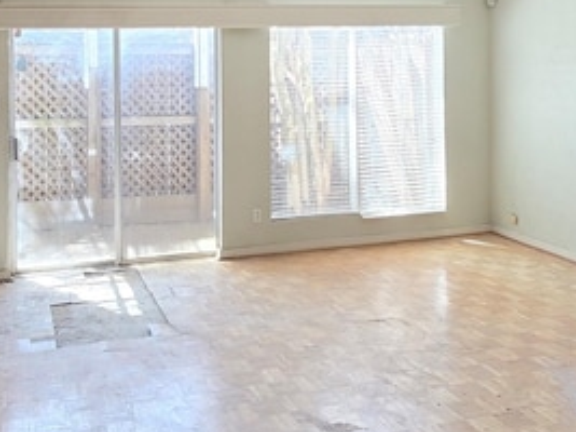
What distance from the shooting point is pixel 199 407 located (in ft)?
11.1

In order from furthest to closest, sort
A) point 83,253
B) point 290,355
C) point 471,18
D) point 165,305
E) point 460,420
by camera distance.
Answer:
point 471,18, point 83,253, point 165,305, point 290,355, point 460,420

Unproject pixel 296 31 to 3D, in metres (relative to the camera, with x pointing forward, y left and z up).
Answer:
(6.44, -0.05, 1.55)

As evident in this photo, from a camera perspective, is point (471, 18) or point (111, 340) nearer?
point (111, 340)

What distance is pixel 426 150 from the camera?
7093 millimetres

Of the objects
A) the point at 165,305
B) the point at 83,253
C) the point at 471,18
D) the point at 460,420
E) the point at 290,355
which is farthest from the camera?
the point at 471,18

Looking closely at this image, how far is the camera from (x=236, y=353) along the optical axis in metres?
4.10

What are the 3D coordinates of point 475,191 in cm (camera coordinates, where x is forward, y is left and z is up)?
(729, -168, 23)

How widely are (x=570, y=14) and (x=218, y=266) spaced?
3.33 metres

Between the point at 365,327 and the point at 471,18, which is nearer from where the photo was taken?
the point at 365,327

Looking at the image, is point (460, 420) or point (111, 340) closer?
point (460, 420)

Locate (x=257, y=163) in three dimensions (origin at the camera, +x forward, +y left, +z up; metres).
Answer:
(6.35, 0.27, 0.44)

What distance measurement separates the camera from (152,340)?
14.1ft

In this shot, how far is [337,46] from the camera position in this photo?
21.8 feet

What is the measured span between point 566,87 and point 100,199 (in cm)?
377

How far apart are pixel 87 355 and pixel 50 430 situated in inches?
38.2

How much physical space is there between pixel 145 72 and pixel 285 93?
121cm

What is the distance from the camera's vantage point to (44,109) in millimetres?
5689

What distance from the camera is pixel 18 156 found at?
5582mm

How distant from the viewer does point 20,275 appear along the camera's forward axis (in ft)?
18.5

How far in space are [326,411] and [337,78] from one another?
3895 mm

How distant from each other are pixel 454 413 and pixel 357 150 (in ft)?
12.1

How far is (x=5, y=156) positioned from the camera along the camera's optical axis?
5.45 metres
